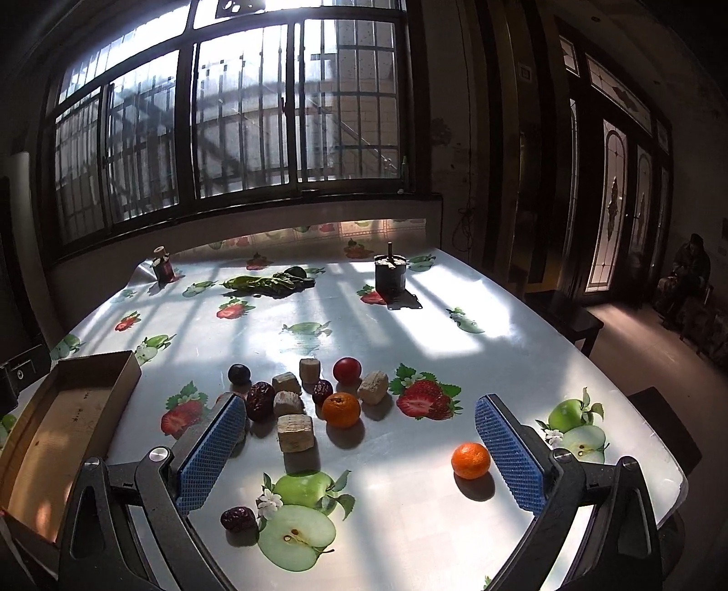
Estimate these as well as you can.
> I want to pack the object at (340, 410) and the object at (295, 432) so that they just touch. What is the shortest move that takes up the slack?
~0.7 inches
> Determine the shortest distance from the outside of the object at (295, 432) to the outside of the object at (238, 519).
~2.5 inches
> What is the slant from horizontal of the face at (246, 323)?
~0 deg
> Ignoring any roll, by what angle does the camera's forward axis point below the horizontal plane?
~25 deg
